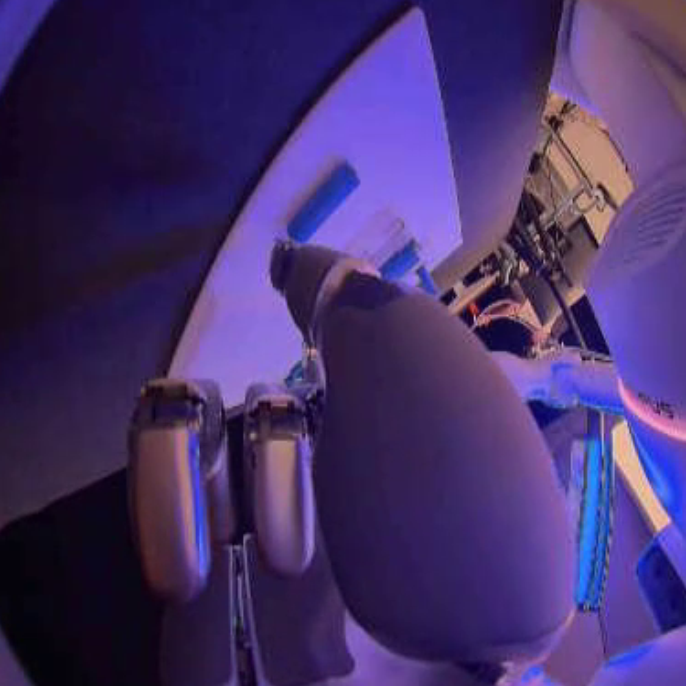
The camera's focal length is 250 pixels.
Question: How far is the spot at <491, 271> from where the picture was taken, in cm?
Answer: Roughly 144.6 cm.

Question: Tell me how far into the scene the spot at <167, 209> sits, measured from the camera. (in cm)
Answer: Roughly 9.3 cm.

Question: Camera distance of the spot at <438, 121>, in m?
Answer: Roughly 0.137 m.

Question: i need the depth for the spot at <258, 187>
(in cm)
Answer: Roughly 11.5 cm.

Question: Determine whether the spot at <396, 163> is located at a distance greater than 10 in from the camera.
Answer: No.

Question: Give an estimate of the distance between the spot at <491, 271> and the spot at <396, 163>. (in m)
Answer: Roughly 1.636 m.

